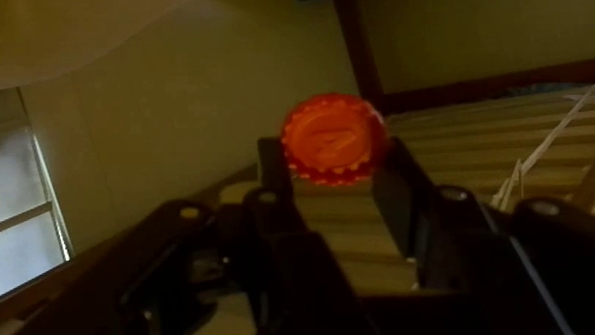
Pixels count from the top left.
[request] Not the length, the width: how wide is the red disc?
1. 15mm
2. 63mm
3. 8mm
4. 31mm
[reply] 4.
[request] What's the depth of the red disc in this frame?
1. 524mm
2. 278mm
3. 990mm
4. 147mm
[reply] 4.
